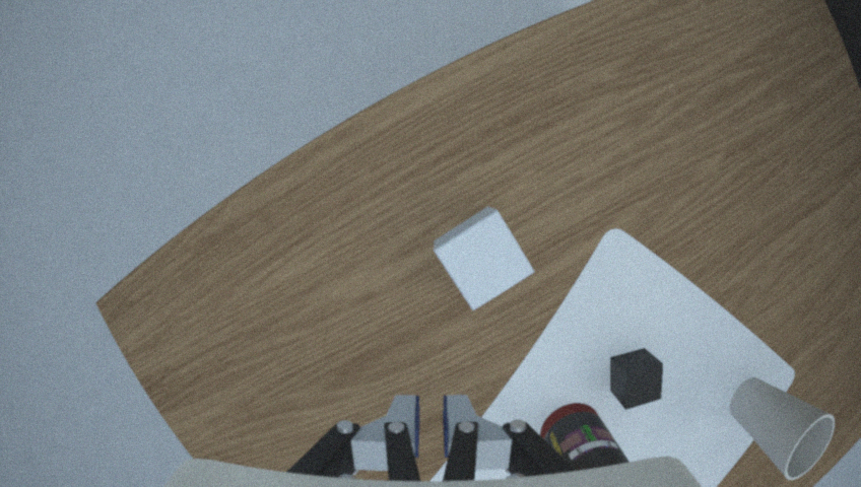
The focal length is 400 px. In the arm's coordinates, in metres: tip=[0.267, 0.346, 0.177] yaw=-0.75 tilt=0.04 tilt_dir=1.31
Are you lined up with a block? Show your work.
Block: at (482, 257)
Going straight down, the gripper lands at: (434, 288)
Error right in the picture ≈ 0.029 m
Error up in the picture ≈ 0.032 m
Picture right, in the arm's axes = (cos(yaw), sin(yaw)) = (cos(-0.75), sin(-0.75)) = (0.732, -0.682)
Picture up, in the arm's axes = (-sin(yaw), cos(yaw)) = (0.682, 0.732)
Move = error right × picture right + error up × picture up = 0.029 × (0.732, -0.682) + 0.032 × (0.682, 0.732) = (0.043, 0.004) m
New position = tip + move = (0.267, 0.346) + (0.043, 0.004) = (0.310, 0.350) m
Length of the move = √(0.043² + 0.004²) = 0.043 m
Lined up (within 0.02 m)? 0.043 ≥ 0.02, so no
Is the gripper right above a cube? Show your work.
Cube: at (636, 377)
Going straight down, the gripper lands at: (434, 288)
Error right in the picture ≈ 0.155 m
Error up in the picture ≈ -0.066 m
Picture right, in the arm's axes = (cos(yaw), sin(yaw)) = (cos(-0.75), sin(-0.75)) = (0.732, -0.682)
Picture up, in the arm's axes = (-sin(yaw), cos(yaw)) = (0.682, 0.732)
Move = error right × picture right + error up × picture up = 0.155 × (0.732, -0.682) + (-0.066) × (0.682, 0.732) = (0.068, -0.154) m
New position = tip + move = (0.267, 0.346) + (0.068, -0.154) = (0.335, 0.192) m
Length of the move = √(0.068² + (-0.154)²) = 0.168 m
Lined up (within 0.02 m)? 0.168 ≥ 0.02, so no
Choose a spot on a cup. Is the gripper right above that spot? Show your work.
Cup: at (782, 425)
Going straight down, the gripper lands at: (434, 288)
Error right in the picture ≈ 0.300 m
Error up in the picture ≈ -0.113 m
Picture right, in the arm's axes = (cos(yaw), sin(yaw)) = (cos(-0.75), sin(-0.75)) = (0.732, -0.682)
Picture up, in the arm's axes = (-sin(yaw), cos(yaw)) = (0.682, 0.732)
Move = error right × picture right + error up × picture up = 0.300 × (0.732, -0.682) + (-0.113) × (0.682, 0.732) = (0.143, -0.287) m
New position = tip + move = (0.267, 0.346) + (0.143, -0.287) = (0.410, 0.059) m
Length of the move = √(0.143² + (-0.287)²) = 0.321 m
Lined up (within 0.02 m)? 0.321 ≥ 0.02, so no
